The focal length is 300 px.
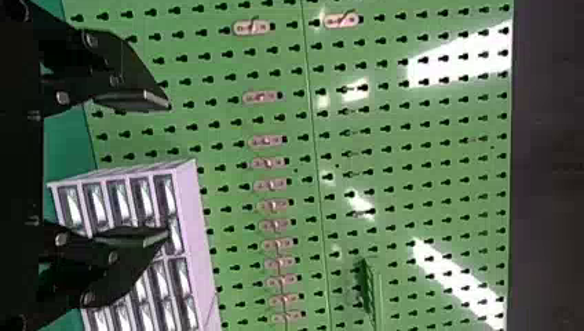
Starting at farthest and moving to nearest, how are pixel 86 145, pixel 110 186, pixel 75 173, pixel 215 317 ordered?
pixel 215 317 → pixel 86 145 → pixel 75 173 → pixel 110 186

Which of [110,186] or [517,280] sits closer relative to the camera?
[110,186]

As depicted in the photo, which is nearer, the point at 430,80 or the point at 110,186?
the point at 110,186

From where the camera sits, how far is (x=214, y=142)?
0.672 m

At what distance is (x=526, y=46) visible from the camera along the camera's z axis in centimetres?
76.1

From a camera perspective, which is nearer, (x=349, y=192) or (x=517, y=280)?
(x=349, y=192)

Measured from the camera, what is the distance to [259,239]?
2.353 ft

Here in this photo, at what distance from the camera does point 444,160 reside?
73.2 cm

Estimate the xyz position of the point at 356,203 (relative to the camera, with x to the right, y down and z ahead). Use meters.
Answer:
(0.161, 0.088, 0.724)

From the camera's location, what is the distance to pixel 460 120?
0.729 m

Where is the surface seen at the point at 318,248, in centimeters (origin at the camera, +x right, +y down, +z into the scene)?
(7.1, 20.1, 73.4)

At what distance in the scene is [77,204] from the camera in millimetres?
518

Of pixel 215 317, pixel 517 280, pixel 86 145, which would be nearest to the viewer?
pixel 86 145

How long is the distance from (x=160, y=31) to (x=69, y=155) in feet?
1.026

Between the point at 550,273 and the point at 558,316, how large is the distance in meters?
0.155

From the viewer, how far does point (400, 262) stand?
2.489 feet

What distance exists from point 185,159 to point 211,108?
12.8 centimetres

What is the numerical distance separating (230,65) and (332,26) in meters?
0.240

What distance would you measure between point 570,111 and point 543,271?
471 mm

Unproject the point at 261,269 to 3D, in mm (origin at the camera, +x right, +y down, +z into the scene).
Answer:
(-71, 251, 730)

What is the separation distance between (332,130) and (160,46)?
0.418 metres

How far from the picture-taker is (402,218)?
741 mm

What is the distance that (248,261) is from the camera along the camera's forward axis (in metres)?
0.724
